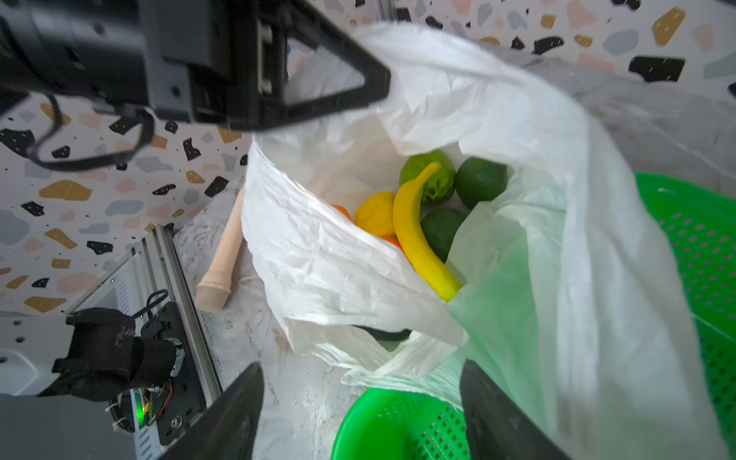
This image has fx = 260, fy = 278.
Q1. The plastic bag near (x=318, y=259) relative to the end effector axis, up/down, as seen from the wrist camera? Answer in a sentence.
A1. I'd say 1.2 cm up.

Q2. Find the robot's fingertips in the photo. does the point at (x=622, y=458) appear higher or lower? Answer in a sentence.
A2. The point at (x=622, y=458) is lower in the photo.

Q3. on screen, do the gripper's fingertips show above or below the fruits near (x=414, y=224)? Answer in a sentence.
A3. In the picture, the gripper's fingertips are below the fruits near (x=414, y=224).

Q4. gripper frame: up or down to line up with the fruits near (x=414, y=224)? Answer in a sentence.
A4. You'd move down.

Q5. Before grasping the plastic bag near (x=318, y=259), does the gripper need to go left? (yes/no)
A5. Yes

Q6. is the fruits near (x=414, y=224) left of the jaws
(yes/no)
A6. No

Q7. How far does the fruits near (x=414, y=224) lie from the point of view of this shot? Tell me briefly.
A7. Maybe 30.0 cm.

